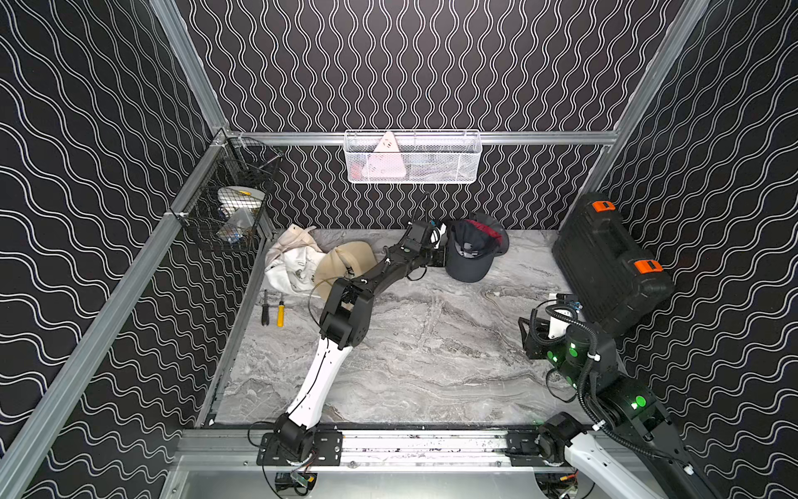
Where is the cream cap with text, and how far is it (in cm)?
(294, 236), 115.2 cm
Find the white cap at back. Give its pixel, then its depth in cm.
(294, 270), 104.7 cm
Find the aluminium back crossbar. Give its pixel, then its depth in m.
(232, 135), 0.927 m
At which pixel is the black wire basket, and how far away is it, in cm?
(226, 209), 84.3 cm
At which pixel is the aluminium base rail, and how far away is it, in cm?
(382, 447), 77.3 cm
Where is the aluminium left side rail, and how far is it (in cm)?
(77, 369), 49.1 cm
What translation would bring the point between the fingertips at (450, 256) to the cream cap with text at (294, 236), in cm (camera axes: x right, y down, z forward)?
-55.8, -7.7, 12.3
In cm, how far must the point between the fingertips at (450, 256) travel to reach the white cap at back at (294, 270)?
52.4
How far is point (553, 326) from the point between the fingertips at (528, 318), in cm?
8.6
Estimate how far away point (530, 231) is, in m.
1.258
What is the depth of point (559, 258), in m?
1.089
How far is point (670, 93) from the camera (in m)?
0.779
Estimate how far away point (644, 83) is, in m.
0.833
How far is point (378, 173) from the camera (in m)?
0.919
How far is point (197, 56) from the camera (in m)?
0.790
